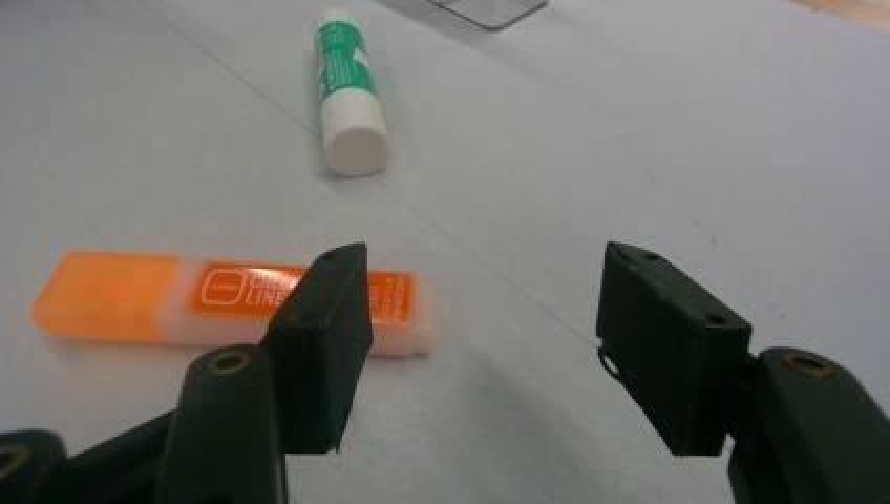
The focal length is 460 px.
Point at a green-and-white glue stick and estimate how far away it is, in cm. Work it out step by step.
Location: (347, 89)
Edges: (320, 94), (374, 90)
Size in the image = sqrt((374 - 320)**2 + (94 - 90)**2) = 54 px
Actual size ~ 2.2 cm
Depth = focal length * actual size / size in the image = 460 * 2.2 / 54 = 18.7 cm
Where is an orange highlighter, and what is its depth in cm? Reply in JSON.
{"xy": [166, 301], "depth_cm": 13.2}
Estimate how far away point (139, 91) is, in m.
0.222
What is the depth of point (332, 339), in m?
0.072
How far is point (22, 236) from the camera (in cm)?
16.8
